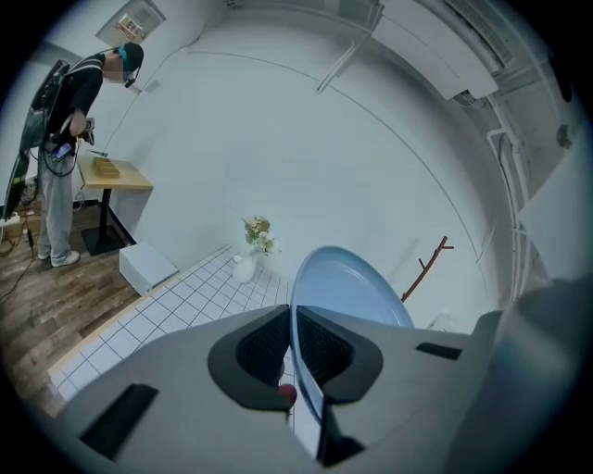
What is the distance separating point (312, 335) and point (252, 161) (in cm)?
96.7

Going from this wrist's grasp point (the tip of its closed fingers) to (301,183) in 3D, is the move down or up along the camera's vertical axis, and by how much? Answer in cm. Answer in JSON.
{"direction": "up", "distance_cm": 38.6}

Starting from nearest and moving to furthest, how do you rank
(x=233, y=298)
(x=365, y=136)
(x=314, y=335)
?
1. (x=314, y=335)
2. (x=233, y=298)
3. (x=365, y=136)

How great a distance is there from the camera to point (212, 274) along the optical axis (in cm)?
57.0

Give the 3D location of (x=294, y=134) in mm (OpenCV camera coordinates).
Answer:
(7, -660, 786)

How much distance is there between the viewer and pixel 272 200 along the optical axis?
0.871 meters

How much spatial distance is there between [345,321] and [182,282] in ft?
1.885

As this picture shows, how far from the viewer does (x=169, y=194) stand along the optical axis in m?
0.866

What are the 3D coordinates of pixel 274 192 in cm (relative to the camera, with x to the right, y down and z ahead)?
(-11.8, -28.2, 86.1)

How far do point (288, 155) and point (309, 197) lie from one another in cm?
30.0

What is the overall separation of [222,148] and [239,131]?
16.1 centimetres

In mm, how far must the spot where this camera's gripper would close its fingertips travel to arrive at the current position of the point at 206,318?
454

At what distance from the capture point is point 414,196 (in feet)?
2.773

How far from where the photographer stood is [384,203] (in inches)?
33.93

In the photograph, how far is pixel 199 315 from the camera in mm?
369

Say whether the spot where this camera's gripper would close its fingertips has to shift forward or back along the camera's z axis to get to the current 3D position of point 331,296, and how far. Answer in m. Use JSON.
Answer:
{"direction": "forward", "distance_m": 0.044}

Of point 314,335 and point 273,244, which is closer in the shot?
point 314,335

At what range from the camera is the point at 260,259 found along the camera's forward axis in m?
0.947

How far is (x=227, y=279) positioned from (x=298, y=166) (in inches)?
30.23

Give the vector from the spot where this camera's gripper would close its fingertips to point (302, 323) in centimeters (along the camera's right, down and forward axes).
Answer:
(-0.1, 1.1, -1.7)

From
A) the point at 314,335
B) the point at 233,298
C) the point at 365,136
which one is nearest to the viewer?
the point at 314,335

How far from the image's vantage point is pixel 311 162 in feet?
2.696

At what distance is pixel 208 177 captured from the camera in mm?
843

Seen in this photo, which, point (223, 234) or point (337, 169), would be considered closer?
point (337, 169)

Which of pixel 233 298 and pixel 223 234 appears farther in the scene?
pixel 223 234

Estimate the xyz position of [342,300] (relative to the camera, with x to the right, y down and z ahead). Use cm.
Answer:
(6.1, 8.0, 15.9)

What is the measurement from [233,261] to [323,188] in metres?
0.709
